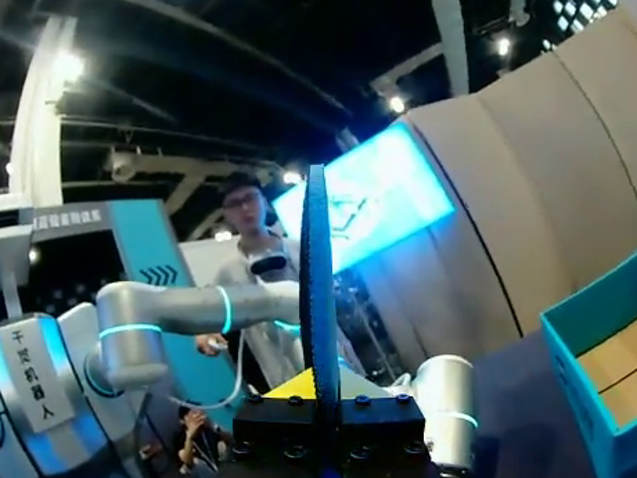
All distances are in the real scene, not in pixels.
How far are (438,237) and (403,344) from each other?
0.91 m

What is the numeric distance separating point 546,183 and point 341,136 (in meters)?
4.24

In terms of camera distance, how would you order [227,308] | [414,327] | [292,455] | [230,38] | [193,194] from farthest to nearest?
[193,194], [230,38], [414,327], [227,308], [292,455]

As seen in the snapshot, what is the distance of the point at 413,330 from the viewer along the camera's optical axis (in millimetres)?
2003

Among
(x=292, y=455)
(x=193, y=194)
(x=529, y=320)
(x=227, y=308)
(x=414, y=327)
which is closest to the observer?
(x=292, y=455)

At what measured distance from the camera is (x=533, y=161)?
158.4 cm

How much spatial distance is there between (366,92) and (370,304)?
4184 mm

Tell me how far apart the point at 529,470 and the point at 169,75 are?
457.9cm

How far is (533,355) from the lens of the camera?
0.52 metres

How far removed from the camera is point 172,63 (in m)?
3.02

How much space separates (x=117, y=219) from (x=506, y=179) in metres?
3.22

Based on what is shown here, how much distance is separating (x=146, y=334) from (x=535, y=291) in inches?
80.44

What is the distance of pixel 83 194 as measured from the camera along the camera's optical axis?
3191mm

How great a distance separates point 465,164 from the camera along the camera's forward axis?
166.5 centimetres

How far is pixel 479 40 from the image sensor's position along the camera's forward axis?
3.66 metres

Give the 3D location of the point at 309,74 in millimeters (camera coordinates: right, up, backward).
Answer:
(-166, 2666, -4178)

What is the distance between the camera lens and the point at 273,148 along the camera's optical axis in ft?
17.49

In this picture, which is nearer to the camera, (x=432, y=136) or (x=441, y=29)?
(x=432, y=136)

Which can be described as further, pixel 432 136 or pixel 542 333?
pixel 432 136

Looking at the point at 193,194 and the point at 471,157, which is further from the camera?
the point at 193,194

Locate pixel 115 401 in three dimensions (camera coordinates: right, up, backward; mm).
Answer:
(-500, -378, -497)

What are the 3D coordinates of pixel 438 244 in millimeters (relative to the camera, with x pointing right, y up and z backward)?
(752, -27, -1730)

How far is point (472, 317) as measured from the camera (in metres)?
1.66
